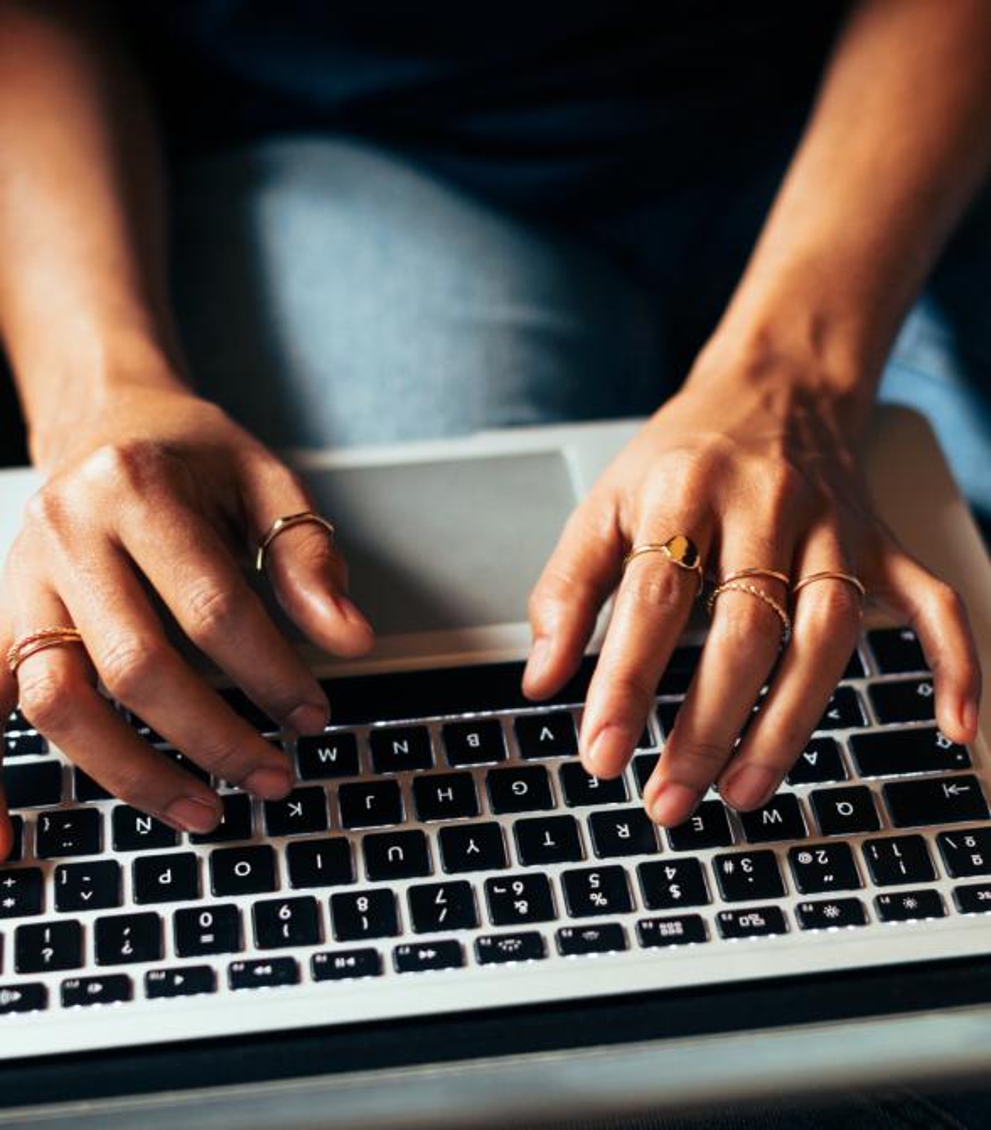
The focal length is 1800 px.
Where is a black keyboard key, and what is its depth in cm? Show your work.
Position in the image: (905, 753)
Endpoints: (851, 751), (969, 756)
Size in the image = √((969 − 851)² + (756 − 751)²) = 118 px
Actual size ≈ 3.0 cm
Distance from the camera = focal length × actual size / size in the image = 1800 × 3.0 / 118 = 45.8 cm
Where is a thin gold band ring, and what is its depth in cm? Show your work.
Position in the image: (289, 525)
Endpoints: (255, 555), (321, 515)
Size in the image = √((321 − 255)² + (555 − 515)²) = 77 px
Actual size ≈ 1.9 cm
Distance from the camera = focal length × actual size / size in the image = 1800 × 1.9 / 77 = 44.4 cm
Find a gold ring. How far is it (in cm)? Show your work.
Position in the image: (760, 597)
Endpoints: (718, 586), (791, 623)
Size in the image = √((791 − 718)² + (623 − 586)²) = 82 px
Actual size ≈ 2.0 cm
Distance from the camera = focal length × actual size / size in the image = 1800 × 2.0 / 82 = 43.9 cm
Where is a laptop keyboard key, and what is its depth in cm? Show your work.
Position in the image: (936, 801)
Endpoints: (887, 803), (985, 800)
Size in the image = √((985 − 887)² + (803 − 800)²) = 98 px
Actual size ≈ 2.4 cm
Distance from the camera = focal length × actual size / size in the image = 1800 × 2.4 / 98 = 44.1 cm
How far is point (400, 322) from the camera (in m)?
0.575
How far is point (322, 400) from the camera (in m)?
0.563
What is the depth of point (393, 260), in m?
0.589
